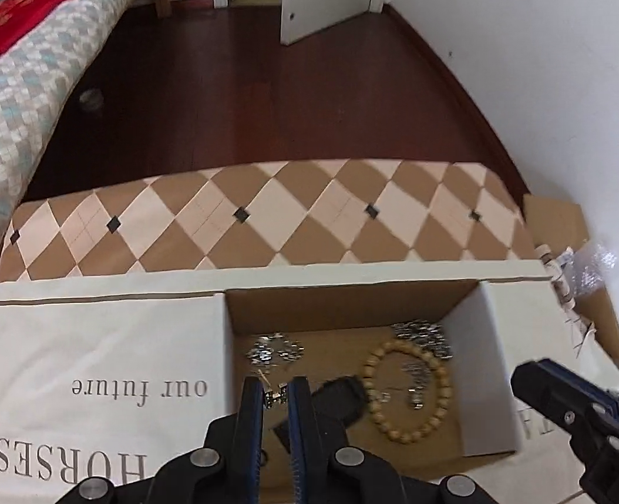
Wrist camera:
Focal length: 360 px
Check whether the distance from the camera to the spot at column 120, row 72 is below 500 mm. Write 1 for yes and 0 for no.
0
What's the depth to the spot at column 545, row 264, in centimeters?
Around 62.8 cm.
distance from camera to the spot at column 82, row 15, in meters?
Maybe 0.581 m.
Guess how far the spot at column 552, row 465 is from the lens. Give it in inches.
Around 8.9 in.
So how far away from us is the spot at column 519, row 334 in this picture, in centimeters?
Approximately 29.0 cm.
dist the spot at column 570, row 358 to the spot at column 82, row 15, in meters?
Around 1.062 m.
